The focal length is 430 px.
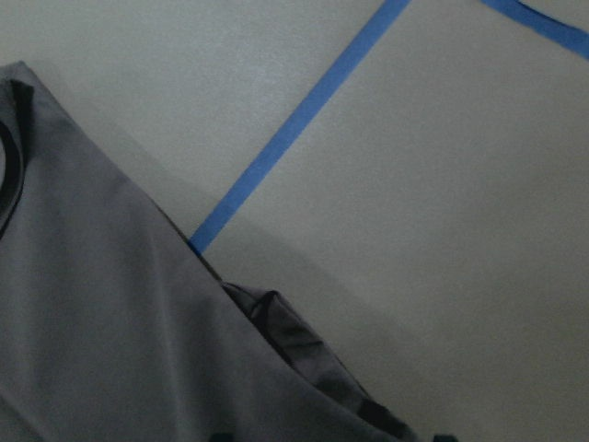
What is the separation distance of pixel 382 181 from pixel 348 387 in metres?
0.088

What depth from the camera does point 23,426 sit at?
211 mm

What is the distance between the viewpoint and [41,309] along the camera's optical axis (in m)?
0.219

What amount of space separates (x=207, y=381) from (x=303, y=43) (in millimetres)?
166

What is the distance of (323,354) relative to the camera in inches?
7.01

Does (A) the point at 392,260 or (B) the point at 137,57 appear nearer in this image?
(A) the point at 392,260

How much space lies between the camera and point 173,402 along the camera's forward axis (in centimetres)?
19.0

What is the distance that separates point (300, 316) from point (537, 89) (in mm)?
139

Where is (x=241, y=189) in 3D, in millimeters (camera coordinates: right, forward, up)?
(-26, 205, 15)

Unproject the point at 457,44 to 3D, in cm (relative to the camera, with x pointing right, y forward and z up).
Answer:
(7.3, 19.1, 7.8)

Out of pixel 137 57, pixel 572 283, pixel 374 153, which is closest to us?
pixel 572 283

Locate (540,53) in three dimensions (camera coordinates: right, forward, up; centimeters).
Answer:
(10.4, 18.0, 7.1)

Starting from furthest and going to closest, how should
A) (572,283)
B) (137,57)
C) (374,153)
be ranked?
1. (137,57)
2. (374,153)
3. (572,283)

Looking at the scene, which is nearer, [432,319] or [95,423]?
[432,319]

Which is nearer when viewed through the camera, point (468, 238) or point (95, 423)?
point (468, 238)

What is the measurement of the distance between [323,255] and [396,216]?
3.6cm

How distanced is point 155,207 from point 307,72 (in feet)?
0.329

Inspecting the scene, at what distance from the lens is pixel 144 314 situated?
20.1cm

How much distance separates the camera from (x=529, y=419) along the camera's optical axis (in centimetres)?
15.7

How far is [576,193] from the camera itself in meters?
0.167

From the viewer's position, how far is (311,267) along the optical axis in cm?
18.9

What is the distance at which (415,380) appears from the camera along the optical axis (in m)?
0.169

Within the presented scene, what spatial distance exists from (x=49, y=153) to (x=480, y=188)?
0.224m
